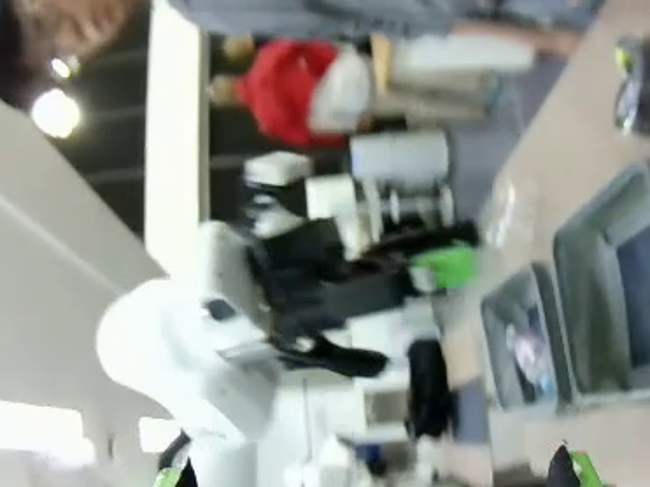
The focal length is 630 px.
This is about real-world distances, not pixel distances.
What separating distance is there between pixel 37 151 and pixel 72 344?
0.991m

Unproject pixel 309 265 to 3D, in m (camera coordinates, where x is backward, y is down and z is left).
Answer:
(-0.485, 0.016, 0.012)

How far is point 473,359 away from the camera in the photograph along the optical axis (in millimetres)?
2096

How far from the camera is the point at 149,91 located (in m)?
5.396

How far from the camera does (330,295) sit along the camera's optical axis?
469mm

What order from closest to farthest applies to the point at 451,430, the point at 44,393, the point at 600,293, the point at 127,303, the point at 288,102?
the point at 127,303
the point at 600,293
the point at 451,430
the point at 44,393
the point at 288,102

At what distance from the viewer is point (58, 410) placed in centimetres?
283.8

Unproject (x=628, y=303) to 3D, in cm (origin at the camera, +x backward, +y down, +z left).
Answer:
(-72.8, 6.8, -37.0)

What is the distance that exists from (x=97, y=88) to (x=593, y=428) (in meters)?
5.565

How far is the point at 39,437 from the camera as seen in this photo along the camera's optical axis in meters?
2.605

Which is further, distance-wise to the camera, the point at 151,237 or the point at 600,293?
the point at 151,237

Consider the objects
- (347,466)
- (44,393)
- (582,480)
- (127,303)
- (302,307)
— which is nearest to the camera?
(582,480)

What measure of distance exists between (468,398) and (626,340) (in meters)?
1.507

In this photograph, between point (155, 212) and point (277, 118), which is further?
point (155, 212)

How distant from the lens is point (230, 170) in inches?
231.01

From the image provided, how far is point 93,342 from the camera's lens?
3.393m

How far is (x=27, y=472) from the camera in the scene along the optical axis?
2.428 metres

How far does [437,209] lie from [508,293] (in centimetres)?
424.1

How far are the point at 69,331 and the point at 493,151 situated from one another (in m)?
2.794

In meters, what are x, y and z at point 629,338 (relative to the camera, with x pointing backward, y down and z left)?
(-0.724, 0.111, -0.373)

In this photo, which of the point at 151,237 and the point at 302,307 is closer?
the point at 302,307

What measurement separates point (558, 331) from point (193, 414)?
0.525 metres

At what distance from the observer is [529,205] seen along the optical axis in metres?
1.104
